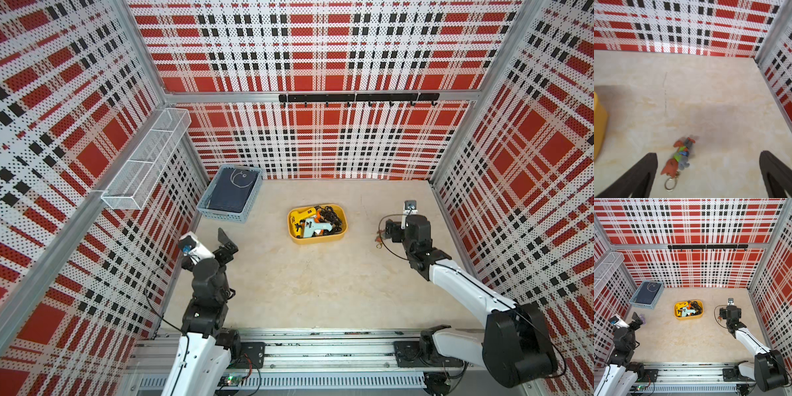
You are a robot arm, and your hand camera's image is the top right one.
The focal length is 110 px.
the fox keychain located at 680,157 lateral position vs fingertips (mm; count right as positive): -56
end effector to the fox keychain located at 680,157 axial (mm): 90
